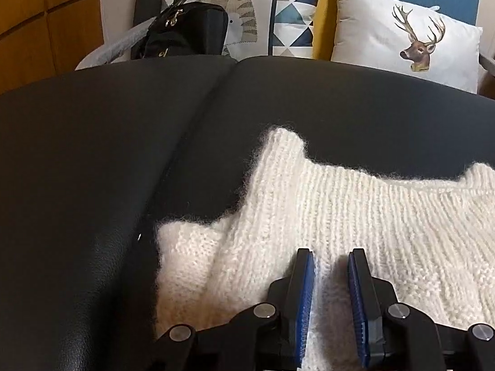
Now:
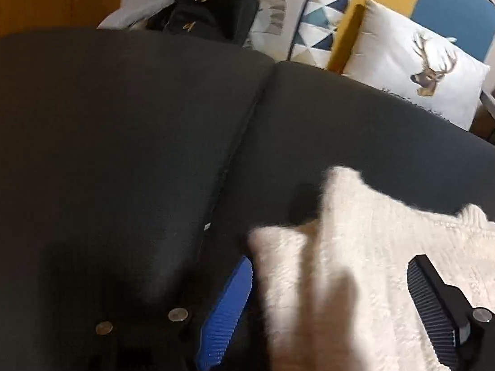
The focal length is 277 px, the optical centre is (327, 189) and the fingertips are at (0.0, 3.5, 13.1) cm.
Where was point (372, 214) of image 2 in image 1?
[314, 198]
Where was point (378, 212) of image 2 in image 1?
[325, 193]
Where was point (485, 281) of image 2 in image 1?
out of view
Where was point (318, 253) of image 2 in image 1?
[230, 248]
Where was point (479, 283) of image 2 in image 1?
[489, 266]
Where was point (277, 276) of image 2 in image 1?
[170, 280]
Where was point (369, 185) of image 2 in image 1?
[315, 160]
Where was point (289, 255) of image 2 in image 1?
[190, 253]
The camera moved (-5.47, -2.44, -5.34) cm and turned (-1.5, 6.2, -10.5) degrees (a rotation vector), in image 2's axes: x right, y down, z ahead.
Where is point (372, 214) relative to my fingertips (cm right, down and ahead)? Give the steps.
Same point in image 1: (314, 198)
Lens distortion: small
Without the rotation = (314, 198) rotated by (1.5, -6.2, 10.5) degrees = (283, 186)
Parallax in x = 283 - 372 = -89 px
Pixels from centre = 283 - 327 = -44 px
Depth = (focal length · move right - pixels from centre · move ahead) / parallax = (277 · (-5.47) - (-44) · (-5.34)) / (-89) = (-1515.19 - 234.96) / (-89) = -1750.15 / (-89) = 19.7 cm
Right of the camera = (x - centre x) · depth / focal length = (372 - 327) · 19.7 / 277 = 3.2 cm
Down from the camera = (y - centre y) · depth / focal length = (214 - 189) · 19.7 / 277 = 1.8 cm
Offset = (right, down, depth) - fingertips = (3.2, 1.8, 19.7) - (0.0, 3.5, 13.1) = (3.2, -1.7, 6.6) cm
Between the fingers? no
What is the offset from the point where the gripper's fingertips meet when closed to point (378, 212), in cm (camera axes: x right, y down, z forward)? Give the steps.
Same point in image 1: (325, 193)
Lens distortion: small
Without the rotation = (325, 193) rotated by (1.5, -6.2, 10.5) degrees = (295, 183)
Parallax in x = 295 - 378 = -83 px
Pixels from centre = 295 - 327 = -32 px
Depth = (focal length · move right - pixels from centre · move ahead) / parallax = (277 · (-5.47) - (-32) · (-5.34)) / (-83) = (-1515.19 - 170.88) / (-83) = -1686.07 / (-83) = 20.3 cm
Right of the camera = (x - centre x) · depth / focal length = (378 - 327) · 20.3 / 277 = 3.7 cm
Down from the camera = (y - centre y) · depth / focal length = (212 - 189) · 20.3 / 277 = 1.7 cm
Offset = (right, down, depth) - fingertips = (3.7, 1.7, 20.3) - (0.0, 3.5, 13.1) = (3.7, -1.8, 7.2) cm
Between the fingers? no
